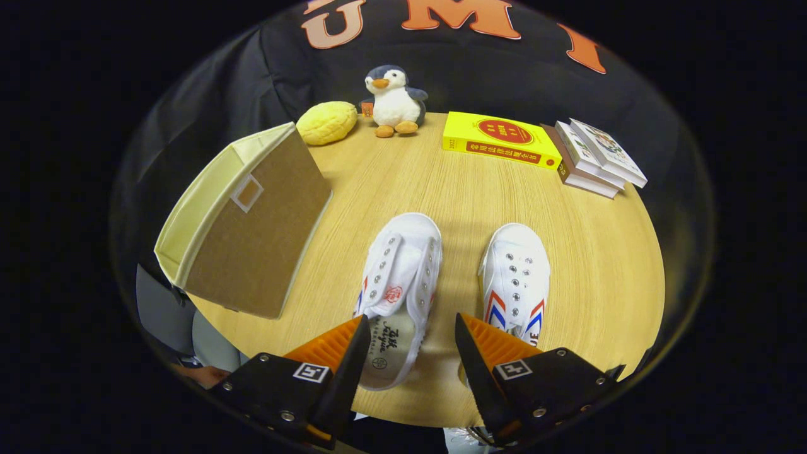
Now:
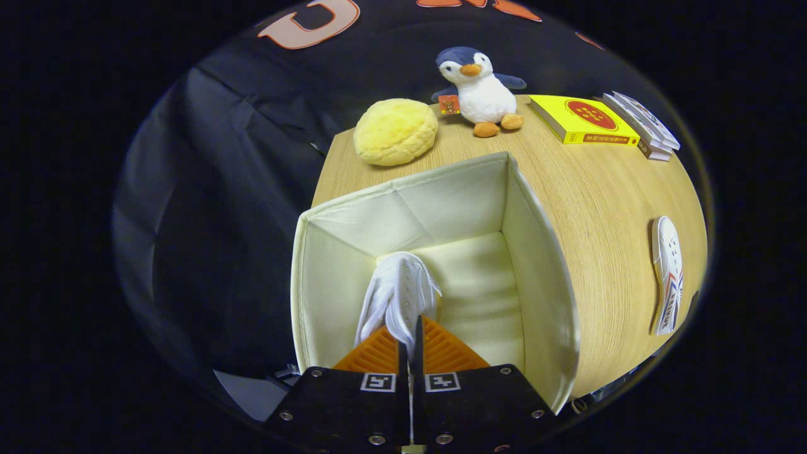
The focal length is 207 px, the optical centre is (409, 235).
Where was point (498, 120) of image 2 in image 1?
[394, 124]
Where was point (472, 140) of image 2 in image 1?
[371, 138]
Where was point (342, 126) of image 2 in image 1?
hidden
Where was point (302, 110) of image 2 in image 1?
[304, 95]
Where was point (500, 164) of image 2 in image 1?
[292, 131]
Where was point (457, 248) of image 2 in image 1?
hidden
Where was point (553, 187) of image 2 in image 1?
[394, 174]
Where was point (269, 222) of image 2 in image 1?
hidden
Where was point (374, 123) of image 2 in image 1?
[307, 114]
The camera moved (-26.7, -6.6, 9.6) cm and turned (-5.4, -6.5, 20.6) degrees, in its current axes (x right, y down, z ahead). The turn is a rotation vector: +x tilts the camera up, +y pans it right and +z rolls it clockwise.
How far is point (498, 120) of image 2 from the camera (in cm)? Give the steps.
In image 1: (394, 124)
Lens distortion: too large to triangulate
Estimated depth ~ 30.4 cm
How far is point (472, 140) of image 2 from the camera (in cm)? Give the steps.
In image 1: (371, 138)
Lens distortion: too large to triangulate
Estimated depth ~ 34.9 cm
